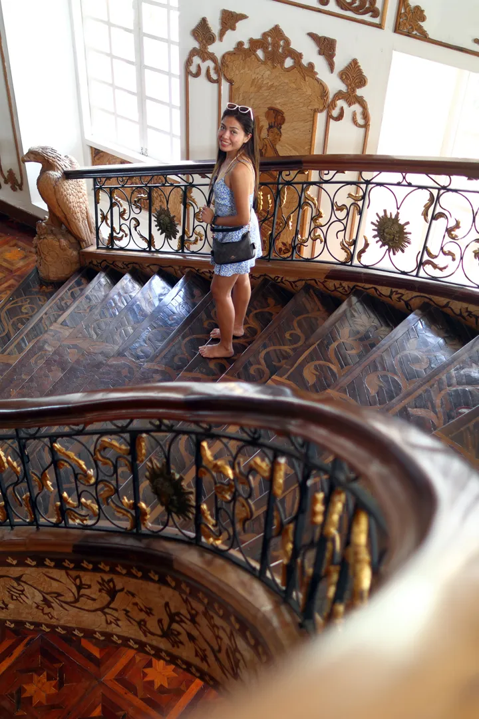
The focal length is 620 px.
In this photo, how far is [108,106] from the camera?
8.56 metres

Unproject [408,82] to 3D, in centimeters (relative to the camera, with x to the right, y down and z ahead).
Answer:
(167, -274, 618)

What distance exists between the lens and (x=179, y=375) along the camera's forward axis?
12.7 ft

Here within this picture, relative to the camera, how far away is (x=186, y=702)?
3971 millimetres

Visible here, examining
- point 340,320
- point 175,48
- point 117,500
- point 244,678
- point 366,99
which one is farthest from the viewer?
point 175,48

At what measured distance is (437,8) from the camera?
529cm

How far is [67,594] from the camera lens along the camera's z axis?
10.3 ft

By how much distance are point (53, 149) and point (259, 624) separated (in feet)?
15.2

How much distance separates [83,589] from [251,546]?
100cm

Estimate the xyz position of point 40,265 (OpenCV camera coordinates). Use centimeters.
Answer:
(-178, -84, 561)

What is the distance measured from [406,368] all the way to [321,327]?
25.8 inches

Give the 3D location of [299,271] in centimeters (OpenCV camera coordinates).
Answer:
(42, -61, 438)

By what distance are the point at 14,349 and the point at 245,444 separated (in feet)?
11.6

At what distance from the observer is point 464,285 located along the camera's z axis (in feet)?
12.2

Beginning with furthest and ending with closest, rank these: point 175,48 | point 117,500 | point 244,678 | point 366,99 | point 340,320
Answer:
point 175,48 → point 366,99 → point 340,320 → point 117,500 → point 244,678

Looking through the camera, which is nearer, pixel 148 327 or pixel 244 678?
pixel 244 678

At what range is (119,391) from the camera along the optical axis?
2.12 metres

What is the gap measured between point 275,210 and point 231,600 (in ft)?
9.08

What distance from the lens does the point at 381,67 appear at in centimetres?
583

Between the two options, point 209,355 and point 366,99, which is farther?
point 366,99

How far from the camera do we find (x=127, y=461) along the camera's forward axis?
2.42 meters

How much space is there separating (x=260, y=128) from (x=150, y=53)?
216 cm
